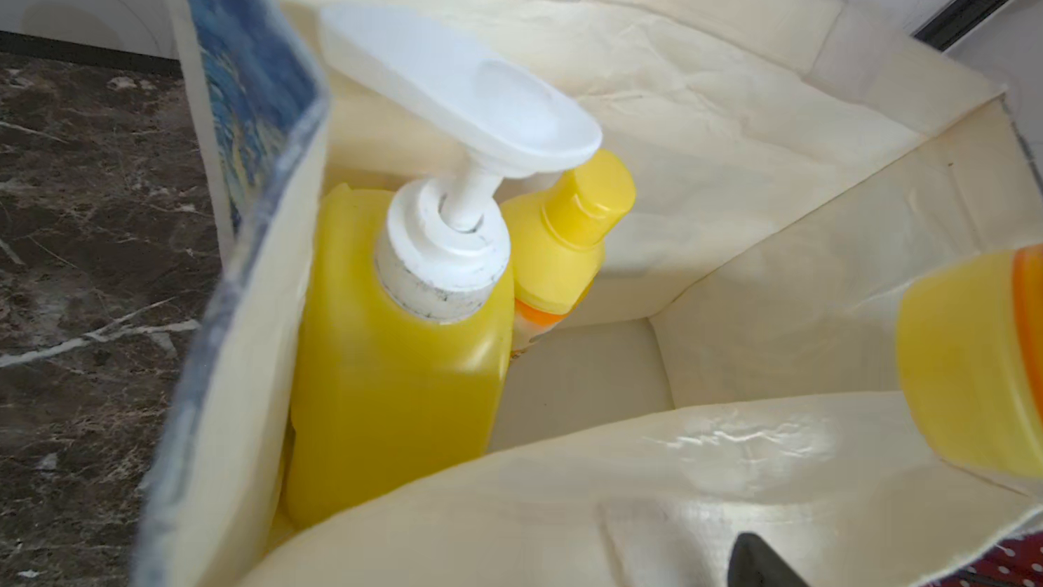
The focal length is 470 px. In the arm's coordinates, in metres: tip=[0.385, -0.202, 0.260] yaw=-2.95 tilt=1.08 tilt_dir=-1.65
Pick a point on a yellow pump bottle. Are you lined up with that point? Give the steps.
Yellow pump bottle: at (410, 304)
Going straight down, the gripper lands at: (358, 585)
Error right in the picture ≈ -0.030 m, ignoring height (the point only appears right of the landing spot because of the viewpoint)
Error up in the picture ≈ 0.057 m
Picture right, in the arm's axes = (cos(yaw), sin(yaw)) = (cos(-2.95), sin(-2.95)) = (-0.982, -0.190)
Picture up, in the arm's axes = (-sin(yaw), cos(yaw)) = (0.190, -0.982)
Move = error right × picture right + error up × picture up = -0.030 × (-0.982, -0.190) + 0.057 × (0.190, -0.982) = (0.040, -0.050) m
New position = tip + move = (0.385, -0.202) + (0.040, -0.050) = (0.425, -0.252) m
Distance to move = √(0.040² + (-0.050)²) = 0.064 m
Lined up (within 0.02 m)? 0.064 ≥ 0.02, so no
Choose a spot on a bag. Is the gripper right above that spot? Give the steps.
Bag: at (779, 222)
Going straight down, the gripper lands at: (358, 585)
Error right in the picture ≈ 0.220 m
Error up in the picture ≈ 0.203 m
Picture right, in the arm's axes = (cos(yaw), sin(yaw)) = (cos(-2.95), sin(-2.95)) = (-0.982, -0.190)
Picture up, in the arm's axes = (-sin(yaw), cos(yaw)) = (0.190, -0.982)
Move = error right × picture right + error up × picture up = 0.220 × (-0.982, -0.190) + 0.203 × (0.190, -0.982) = (-0.177, -0.241) m
New position = tip + move = (0.385, -0.202) + (-0.177, -0.241) = (0.208, -0.443) m
Distance to move = √((-0.177)² + (-0.241)²) = 0.299 m
Lined up (within 0.02 m)? 0.299 ≥ 0.02, so no
